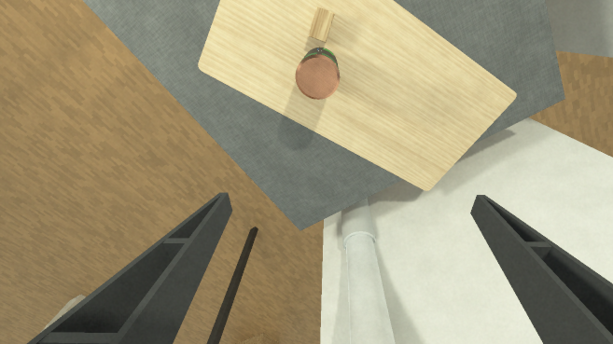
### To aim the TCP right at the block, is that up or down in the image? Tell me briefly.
Needs to go up.

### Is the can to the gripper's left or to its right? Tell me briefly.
Left for the can.

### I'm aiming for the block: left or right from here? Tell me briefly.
Left, that's it.

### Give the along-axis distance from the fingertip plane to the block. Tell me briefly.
Around 0.392m forward.

